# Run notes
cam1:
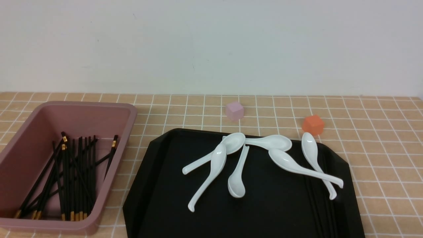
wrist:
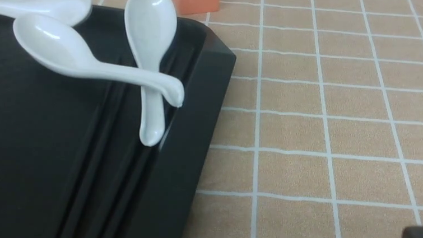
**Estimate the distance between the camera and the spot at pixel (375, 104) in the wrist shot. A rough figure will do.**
0.36m

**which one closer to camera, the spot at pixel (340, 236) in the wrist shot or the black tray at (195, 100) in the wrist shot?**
the spot at pixel (340, 236) in the wrist shot

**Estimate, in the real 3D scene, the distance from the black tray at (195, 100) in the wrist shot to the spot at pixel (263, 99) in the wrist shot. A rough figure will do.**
0.06m

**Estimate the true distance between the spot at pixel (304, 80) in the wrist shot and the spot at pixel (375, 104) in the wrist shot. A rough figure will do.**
0.05m

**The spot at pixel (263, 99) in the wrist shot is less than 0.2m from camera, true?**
no

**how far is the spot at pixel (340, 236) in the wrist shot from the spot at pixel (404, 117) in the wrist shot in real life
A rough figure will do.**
0.12m

